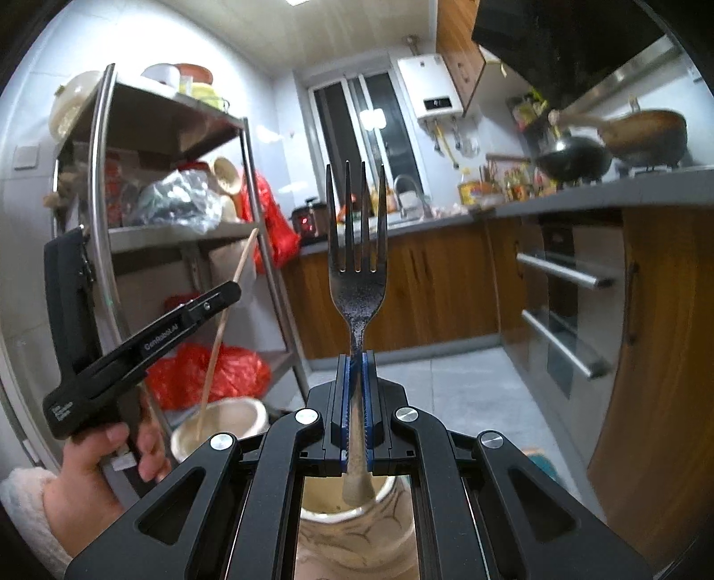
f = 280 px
Question: Is it the point at (417, 210) or the point at (562, 206) that's closer to the camera?
[A] the point at (417, 210) [B] the point at (562, 206)
Answer: B

Question: What's the depth to the point at (479, 221)?
[A] 2.598m [B] 0.676m [C] 0.345m [D] 1.325m
Answer: D

Question: Checking: how far is the point at (331, 327) from my camera right now?
[A] 0.861m [B] 1.653m [C] 3.172m
Answer: B

Question: Which one is closer up, the point at (524, 213) or the point at (316, 453)?
[A] the point at (316, 453) [B] the point at (524, 213)
Answer: A

Question: Distance between the point at (417, 210) and the point at (331, 327) please
[A] 1.450m [B] 0.673m [C] 0.988m [D] 2.128m
Answer: C

Question: Next, the distance between the point at (482, 78) and the point at (316, 453).
[A] 0.899m [B] 1.707m
Answer: B

Question: dist the point at (479, 221) to the point at (562, 206)?
[A] 0.876m [B] 0.544m
Answer: A

Question: How far does the camera sit from the point at (482, 78)?
[A] 1.033m [B] 2.808m [C] 0.626m [D] 1.703m
Answer: A

